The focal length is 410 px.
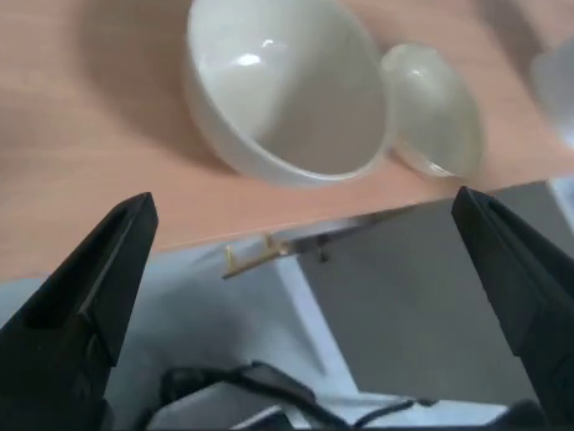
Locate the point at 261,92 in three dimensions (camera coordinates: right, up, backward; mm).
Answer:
(-18, 85, -278)

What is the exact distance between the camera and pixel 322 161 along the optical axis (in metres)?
0.260

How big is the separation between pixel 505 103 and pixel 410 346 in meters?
0.535

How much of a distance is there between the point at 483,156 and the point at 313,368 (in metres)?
0.872

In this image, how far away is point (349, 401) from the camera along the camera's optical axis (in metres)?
1.159

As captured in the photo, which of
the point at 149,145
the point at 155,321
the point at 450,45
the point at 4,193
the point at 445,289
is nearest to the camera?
the point at 4,193

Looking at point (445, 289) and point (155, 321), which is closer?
point (445, 289)

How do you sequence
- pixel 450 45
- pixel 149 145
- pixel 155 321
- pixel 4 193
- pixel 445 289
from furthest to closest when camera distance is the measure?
pixel 155 321, pixel 445 289, pixel 450 45, pixel 149 145, pixel 4 193

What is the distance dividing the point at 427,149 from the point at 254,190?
0.197 m

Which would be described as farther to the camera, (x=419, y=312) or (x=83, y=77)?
(x=419, y=312)

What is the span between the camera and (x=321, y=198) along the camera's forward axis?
0.279 metres

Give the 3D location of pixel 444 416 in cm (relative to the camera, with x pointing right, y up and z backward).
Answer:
(52.1, -66.5, -132.8)

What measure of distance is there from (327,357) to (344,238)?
17.69 inches

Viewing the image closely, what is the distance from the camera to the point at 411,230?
74.5 cm

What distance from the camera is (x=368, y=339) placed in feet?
3.077

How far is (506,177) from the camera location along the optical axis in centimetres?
44.5

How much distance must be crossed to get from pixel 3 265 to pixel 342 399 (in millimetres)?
1135

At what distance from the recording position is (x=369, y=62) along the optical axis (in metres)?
0.267

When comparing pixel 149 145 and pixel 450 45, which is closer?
pixel 149 145

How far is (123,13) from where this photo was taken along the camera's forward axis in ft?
0.790

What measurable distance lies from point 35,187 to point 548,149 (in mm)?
589

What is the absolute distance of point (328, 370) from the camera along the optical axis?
1145 mm

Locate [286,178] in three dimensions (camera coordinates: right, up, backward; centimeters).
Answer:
(-0.1, 2.0, -21.5)
